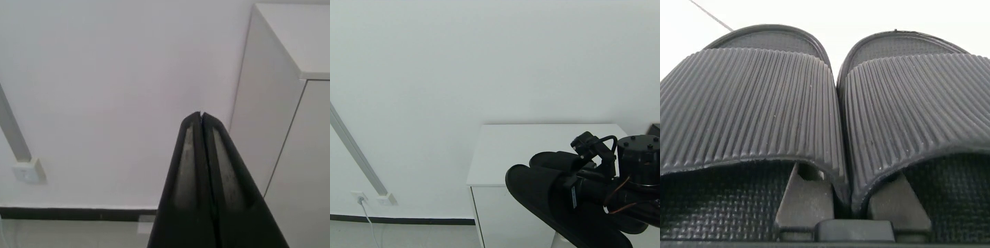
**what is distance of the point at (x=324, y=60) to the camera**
36.4 cm

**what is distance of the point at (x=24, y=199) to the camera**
102.8 cm

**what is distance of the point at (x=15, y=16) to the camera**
62.5 cm

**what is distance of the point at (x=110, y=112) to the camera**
77.4 cm

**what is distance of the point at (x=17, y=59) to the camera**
68.6 cm

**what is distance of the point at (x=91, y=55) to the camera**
67.1 cm

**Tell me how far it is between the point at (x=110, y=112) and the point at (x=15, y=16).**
30.1 cm

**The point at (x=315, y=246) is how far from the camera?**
63.7 cm

